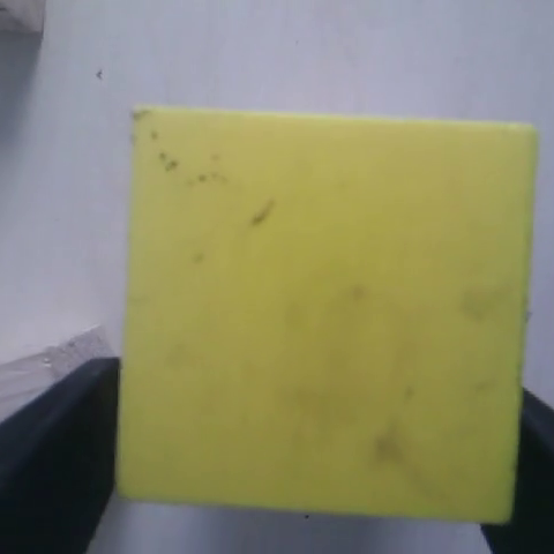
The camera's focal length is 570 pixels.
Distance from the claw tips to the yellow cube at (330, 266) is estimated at 4.7cm.
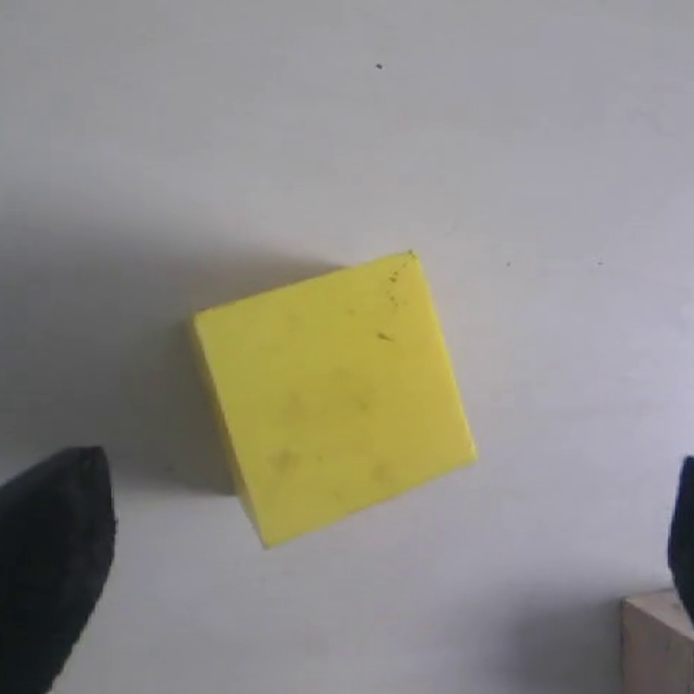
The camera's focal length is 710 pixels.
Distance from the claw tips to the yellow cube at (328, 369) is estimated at 6.1cm.
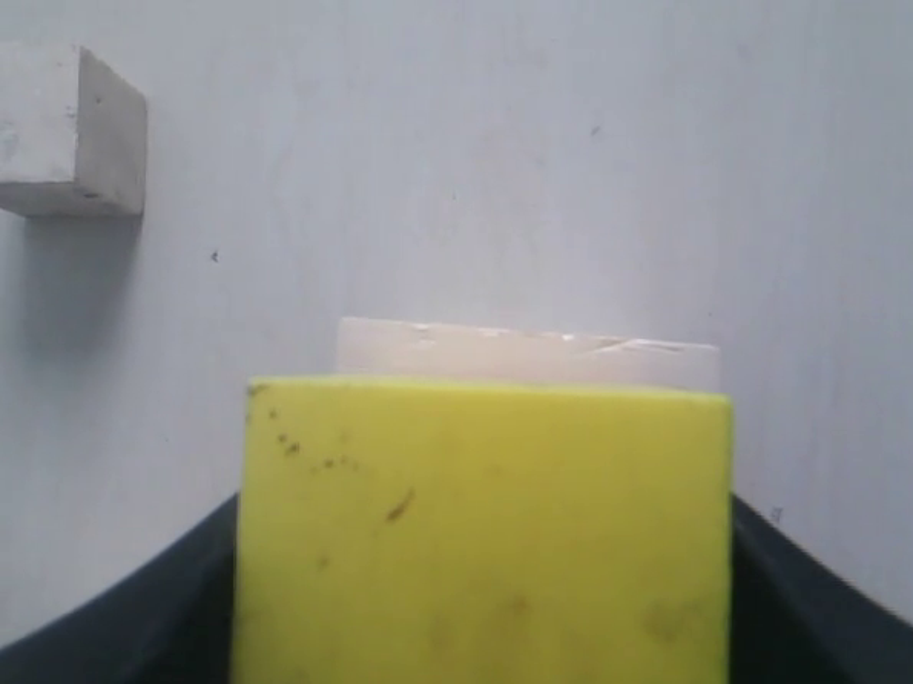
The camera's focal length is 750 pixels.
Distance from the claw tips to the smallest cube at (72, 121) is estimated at 16.9cm.
